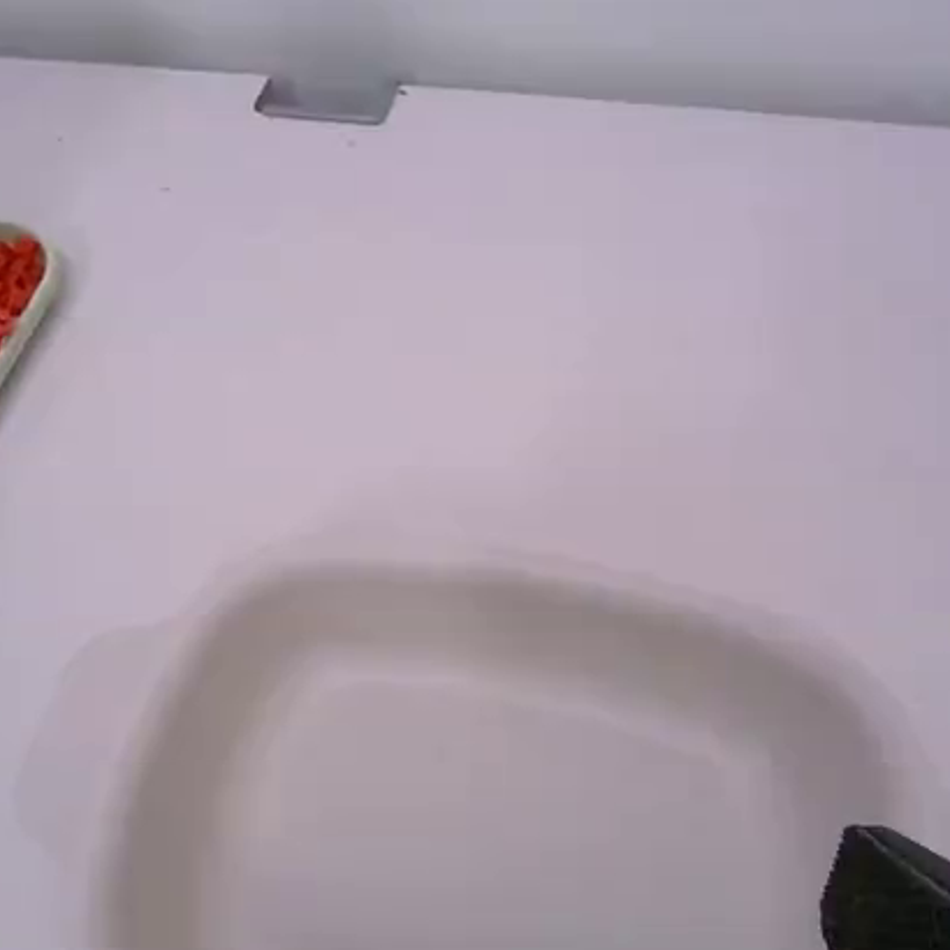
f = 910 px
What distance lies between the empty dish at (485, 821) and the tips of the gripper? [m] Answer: 0.163 metres
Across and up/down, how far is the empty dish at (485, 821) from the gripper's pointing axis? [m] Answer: 0.024 metres to the right and 0.104 metres down
